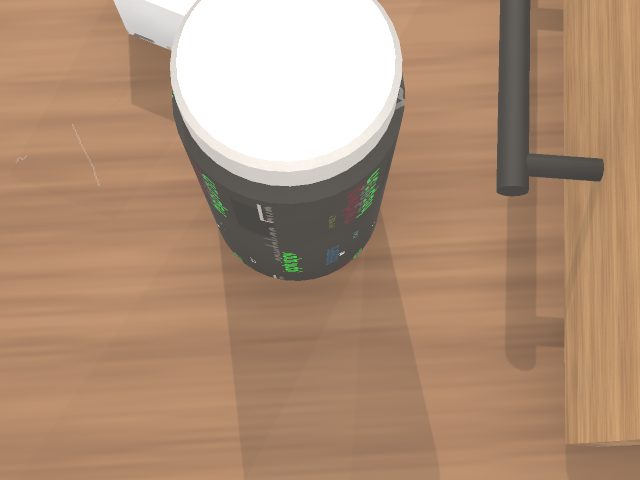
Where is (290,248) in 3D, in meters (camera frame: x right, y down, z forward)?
(-0.010, 0.003, 0.264)

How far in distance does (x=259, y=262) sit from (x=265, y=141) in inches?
3.90

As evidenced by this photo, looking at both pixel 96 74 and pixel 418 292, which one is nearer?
pixel 418 292

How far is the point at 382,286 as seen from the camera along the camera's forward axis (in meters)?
0.32

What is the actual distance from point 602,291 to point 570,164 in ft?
0.14

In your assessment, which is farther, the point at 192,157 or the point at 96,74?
the point at 96,74

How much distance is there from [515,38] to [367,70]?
10.0cm

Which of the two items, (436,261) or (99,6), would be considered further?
(99,6)

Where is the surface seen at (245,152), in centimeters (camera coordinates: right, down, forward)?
(-1.9, -2.2, 20.0)

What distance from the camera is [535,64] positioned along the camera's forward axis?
1.125 ft

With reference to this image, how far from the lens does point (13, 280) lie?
0.32 m

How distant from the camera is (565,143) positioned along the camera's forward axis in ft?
1.05

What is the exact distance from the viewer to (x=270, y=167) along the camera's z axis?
7.90 inches

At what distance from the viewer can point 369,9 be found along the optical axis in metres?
0.21

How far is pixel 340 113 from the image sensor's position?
203mm

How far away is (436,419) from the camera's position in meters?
0.30

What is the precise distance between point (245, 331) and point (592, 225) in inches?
5.29
